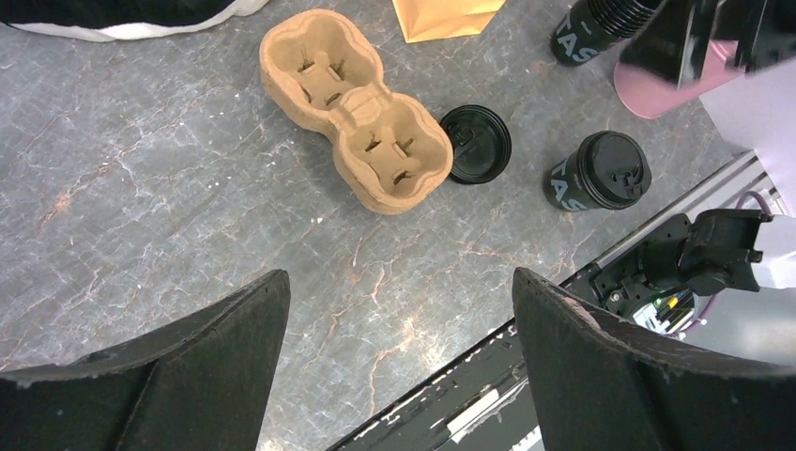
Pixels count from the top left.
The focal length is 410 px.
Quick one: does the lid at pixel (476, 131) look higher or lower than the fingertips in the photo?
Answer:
higher
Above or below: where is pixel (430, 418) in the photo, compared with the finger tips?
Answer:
below
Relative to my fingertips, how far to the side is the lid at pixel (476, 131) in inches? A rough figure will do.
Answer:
right: 4
